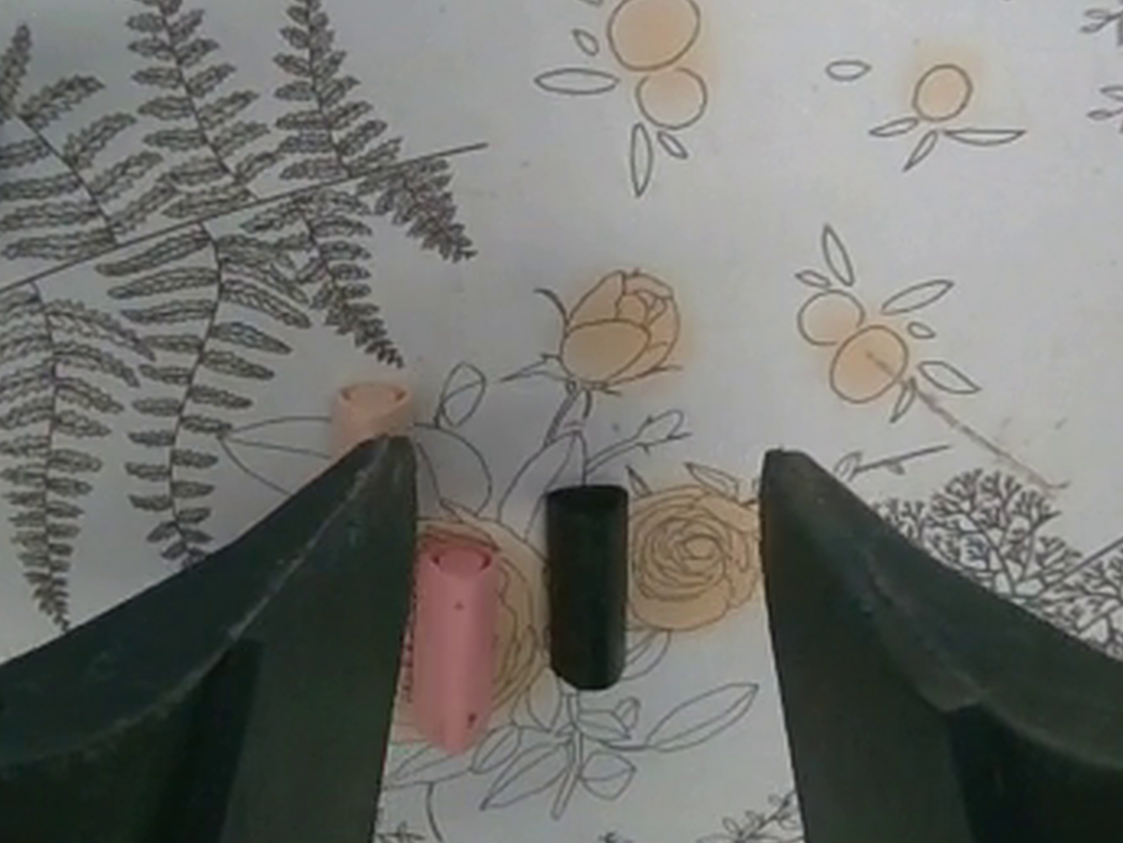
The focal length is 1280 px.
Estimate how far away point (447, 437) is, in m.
0.191
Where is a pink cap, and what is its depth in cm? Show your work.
Pixel: (450, 639)
Endpoints: (446, 749), (460, 548)
Apparent size = √((460 - 446)² + (749 - 548)²) = 201 px
True size ≈ 3.2 cm
Distance from the camera = focal length · true size / apparent size = 1280 · 3.2 / 201 = 20.4 cm
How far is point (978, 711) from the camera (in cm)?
7.4
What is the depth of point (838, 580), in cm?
10.2
